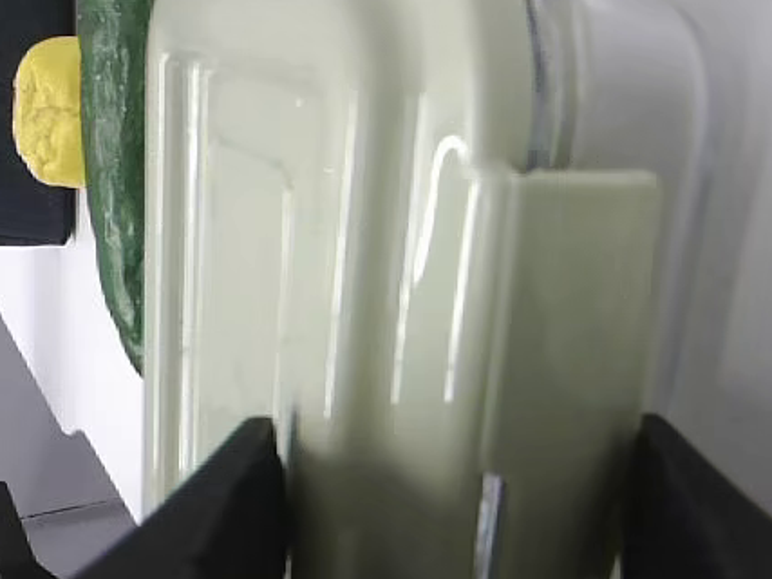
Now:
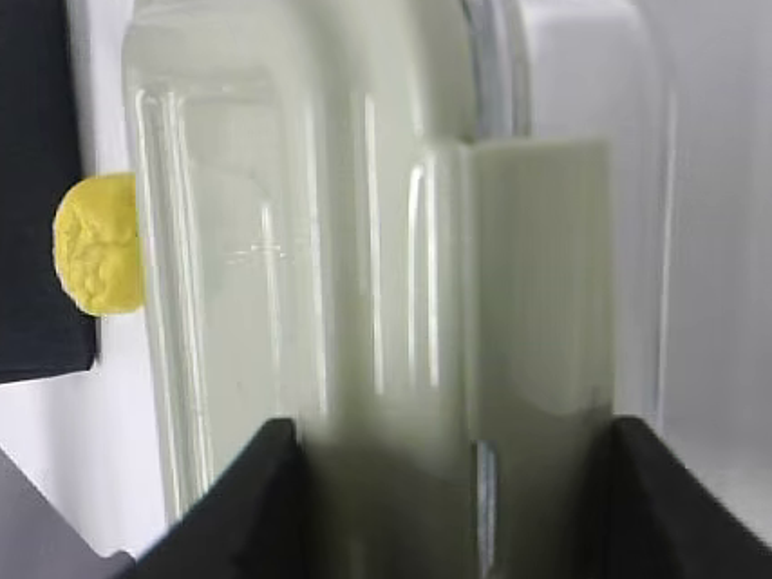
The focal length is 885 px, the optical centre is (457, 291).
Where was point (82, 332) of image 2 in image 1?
[57, 203]
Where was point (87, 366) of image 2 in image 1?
[62, 240]
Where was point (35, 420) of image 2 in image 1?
[24, 289]
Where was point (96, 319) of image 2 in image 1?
[74, 193]
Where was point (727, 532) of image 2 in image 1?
on the gripper
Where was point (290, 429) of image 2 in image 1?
on the gripper
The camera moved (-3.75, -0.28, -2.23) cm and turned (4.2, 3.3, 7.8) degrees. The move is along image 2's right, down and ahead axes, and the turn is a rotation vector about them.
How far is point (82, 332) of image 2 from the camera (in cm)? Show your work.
Match in image 1: (57, 203)
Lens distortion: small
Without the rotation = (57, 203) rotated by (-4.2, -3.3, -7.8) degrees = (-9, 326)
Shift in x = -9 - 82 = -91 px
Pixels from centre = -9 - 457 = -466 px
Depth = (focal length · move right - pixels from centre · move ahead) / shift = (885 · (-3.75) - (-466) · (-2.23)) / (-91) = (-3318.75 - 1039.18) / (-91) = -4357.93 / (-91) = 47.9 cm
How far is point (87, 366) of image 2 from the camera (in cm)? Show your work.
Match in image 1: (62, 240)
Lens distortion: small
Without the rotation = (62, 240) rotated by (-4.2, -3.3, -7.8) degrees = (0, 363)
Shift in x = 0 - 87 = -87 px
Pixels from centre = 0 - 457 = -457 px
Depth = (focal length · move right - pixels from centre · move ahead) / shift = (885 · (-3.75) - (-457) · (-2.23)) / (-87) = (-3318.75 - 1019.11) / (-87) = -4337.86 / (-87) = 49.9 cm
